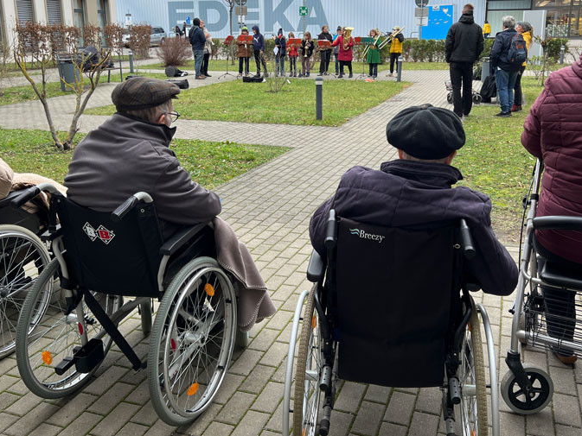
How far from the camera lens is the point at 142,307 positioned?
13.0 feet

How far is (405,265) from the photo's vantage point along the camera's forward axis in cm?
242

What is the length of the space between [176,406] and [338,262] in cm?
111

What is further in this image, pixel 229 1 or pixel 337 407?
pixel 229 1

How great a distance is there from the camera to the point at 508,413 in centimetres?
313

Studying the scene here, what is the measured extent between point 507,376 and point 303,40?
20489 mm

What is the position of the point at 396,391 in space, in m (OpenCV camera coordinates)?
(0.56, 0.92, 3.34)

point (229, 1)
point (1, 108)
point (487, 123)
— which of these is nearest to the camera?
point (487, 123)

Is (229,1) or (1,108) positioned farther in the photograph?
(229,1)

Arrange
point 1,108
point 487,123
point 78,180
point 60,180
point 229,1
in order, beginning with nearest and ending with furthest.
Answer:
point 78,180, point 60,180, point 487,123, point 1,108, point 229,1

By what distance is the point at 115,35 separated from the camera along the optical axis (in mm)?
22383

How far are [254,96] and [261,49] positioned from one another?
4.82 meters

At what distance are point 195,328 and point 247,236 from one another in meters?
2.52

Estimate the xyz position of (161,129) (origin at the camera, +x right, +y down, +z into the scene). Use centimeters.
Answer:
(-65, -45, 318)

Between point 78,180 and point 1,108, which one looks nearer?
point 78,180

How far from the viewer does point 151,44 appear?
126 ft

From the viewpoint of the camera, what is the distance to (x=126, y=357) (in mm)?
3549

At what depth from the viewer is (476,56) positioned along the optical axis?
11.8 m

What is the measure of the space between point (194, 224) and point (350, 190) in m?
1.03

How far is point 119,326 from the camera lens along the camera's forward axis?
4.14 m

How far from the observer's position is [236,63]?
97.2ft

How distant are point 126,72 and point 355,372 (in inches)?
942

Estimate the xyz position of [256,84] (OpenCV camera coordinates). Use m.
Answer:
(-1.09, -4.22, 20.01)
